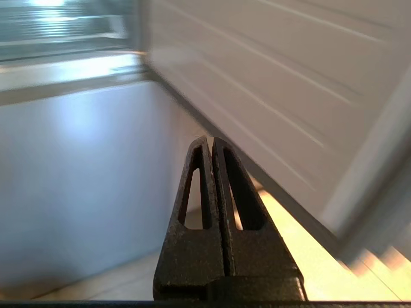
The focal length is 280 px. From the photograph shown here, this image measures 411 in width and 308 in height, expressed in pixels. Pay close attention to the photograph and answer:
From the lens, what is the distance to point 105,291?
3.239 ft

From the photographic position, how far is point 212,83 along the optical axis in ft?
1.554

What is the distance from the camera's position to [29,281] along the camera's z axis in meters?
0.863

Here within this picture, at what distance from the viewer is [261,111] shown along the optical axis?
0.400 m

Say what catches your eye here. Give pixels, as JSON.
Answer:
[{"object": "open fridge door", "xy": [276, 64]}]

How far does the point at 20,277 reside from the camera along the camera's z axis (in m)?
0.839
